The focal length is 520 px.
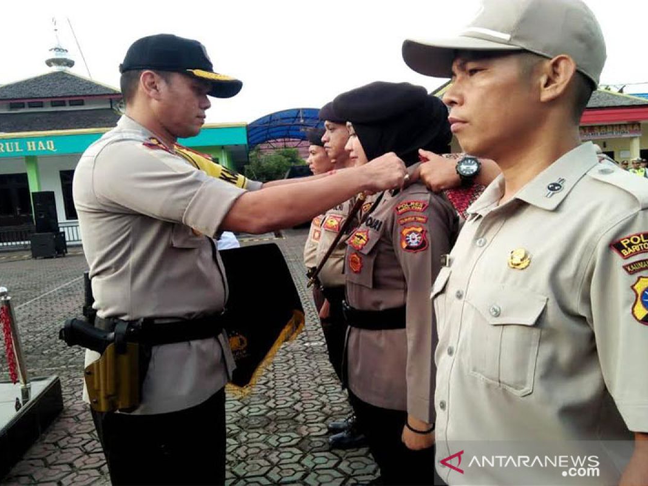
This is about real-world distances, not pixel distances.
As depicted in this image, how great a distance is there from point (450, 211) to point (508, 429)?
94cm

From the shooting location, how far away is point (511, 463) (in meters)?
1.20

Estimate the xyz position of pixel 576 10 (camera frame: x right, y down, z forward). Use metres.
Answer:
(0.57, -0.53, 1.19)

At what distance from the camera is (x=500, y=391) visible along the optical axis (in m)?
1.18

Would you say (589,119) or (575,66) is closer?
(575,66)

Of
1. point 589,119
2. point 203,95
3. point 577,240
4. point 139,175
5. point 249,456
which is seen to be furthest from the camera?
point 589,119

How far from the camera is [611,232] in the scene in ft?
3.36

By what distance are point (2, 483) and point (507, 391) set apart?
3331 mm

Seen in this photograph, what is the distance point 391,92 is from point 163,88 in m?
0.91

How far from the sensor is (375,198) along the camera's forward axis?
2535mm

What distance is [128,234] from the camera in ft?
6.23

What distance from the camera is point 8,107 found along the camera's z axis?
80.7 feet

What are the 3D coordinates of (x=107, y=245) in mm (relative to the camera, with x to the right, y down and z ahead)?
(-798, 10, 1929)

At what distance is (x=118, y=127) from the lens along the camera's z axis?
6.66 feet

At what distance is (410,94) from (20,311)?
8.50m

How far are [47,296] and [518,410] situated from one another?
34.4ft

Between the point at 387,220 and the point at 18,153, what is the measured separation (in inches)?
812

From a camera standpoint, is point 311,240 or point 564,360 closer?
point 564,360

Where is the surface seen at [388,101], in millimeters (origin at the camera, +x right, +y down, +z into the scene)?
(255, -559, 2074)

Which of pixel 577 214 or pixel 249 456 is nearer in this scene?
pixel 577 214

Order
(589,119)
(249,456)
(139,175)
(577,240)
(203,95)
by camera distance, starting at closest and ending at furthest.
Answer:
(577,240) → (139,175) → (203,95) → (249,456) → (589,119)

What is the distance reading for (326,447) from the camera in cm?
344

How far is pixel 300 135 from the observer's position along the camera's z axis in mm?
28343
